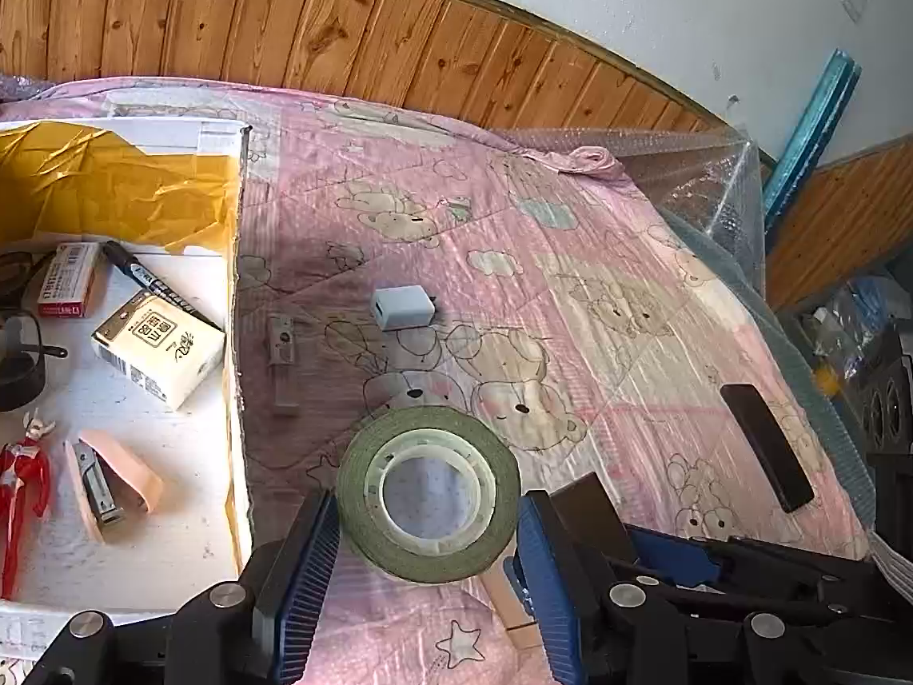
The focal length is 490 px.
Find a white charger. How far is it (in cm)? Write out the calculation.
Position in the image: (401, 308)
Opposite edges: (372, 311), (434, 304)
Apparent span = √((434 − 372)² + (311 − 304)²) = 62 px
Actual span ≈ 5.0 cm
Distance = focal length × actual span ÷ apparent span = 490 × 5.0 ÷ 62 = 39.5 cm
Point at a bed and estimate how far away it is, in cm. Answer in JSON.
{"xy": [588, 280], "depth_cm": 55.0}
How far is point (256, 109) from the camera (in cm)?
56.0
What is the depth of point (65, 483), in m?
0.22
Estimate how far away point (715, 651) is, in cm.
6.3
